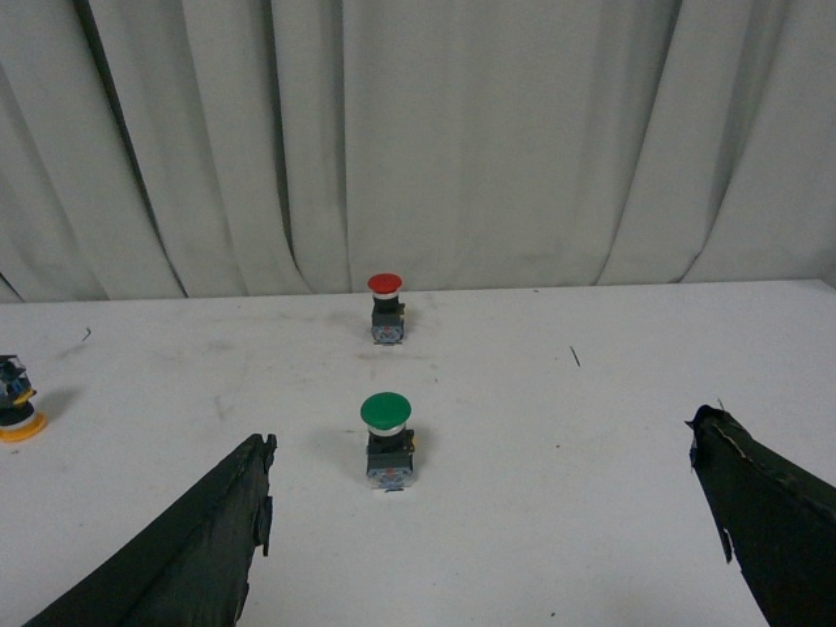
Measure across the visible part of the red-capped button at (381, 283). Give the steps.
True size ≈ 3.8 cm
Endpoints: (367, 283), (401, 283)
Size in the image = 401 − 367 = 34 px
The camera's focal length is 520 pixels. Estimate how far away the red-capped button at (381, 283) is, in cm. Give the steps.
Distance = focal length × true size ÷ size in the image = 520 × 3.8 ÷ 34 = 58.1 cm
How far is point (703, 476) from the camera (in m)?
0.097
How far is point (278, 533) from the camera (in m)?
0.390
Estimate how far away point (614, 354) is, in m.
0.580
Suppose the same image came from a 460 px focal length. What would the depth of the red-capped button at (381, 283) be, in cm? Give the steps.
Distance = focal length × true size ÷ size in the image = 460 × 3.8 ÷ 34 = 51.4 cm
